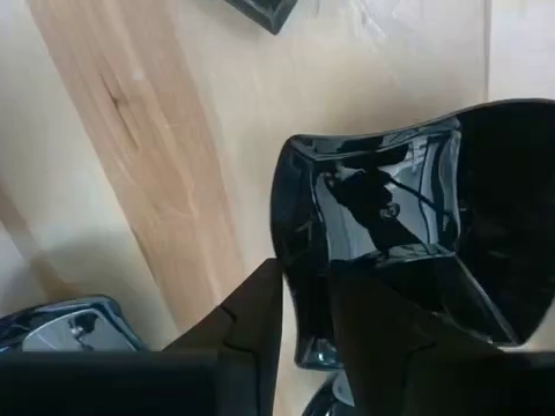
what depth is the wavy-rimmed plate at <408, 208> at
around 0.108 meters
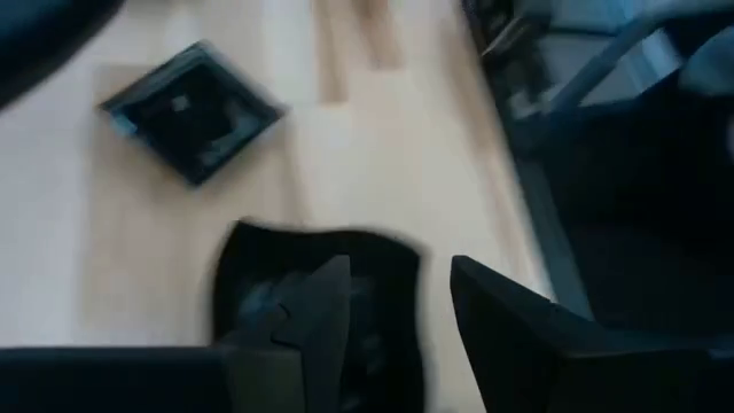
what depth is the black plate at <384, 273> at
around 0.166 meters
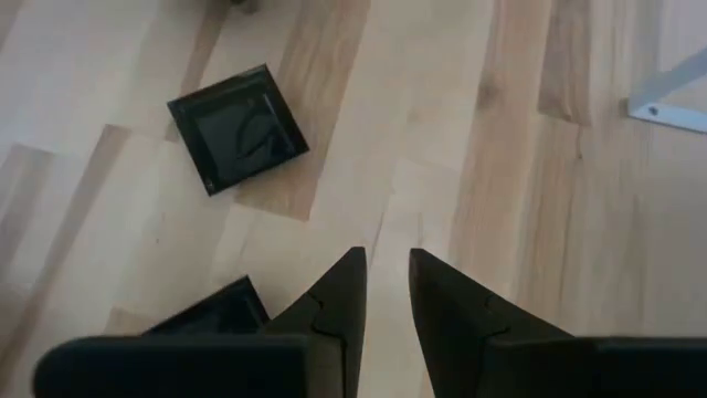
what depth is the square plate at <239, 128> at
around 0.214 meters
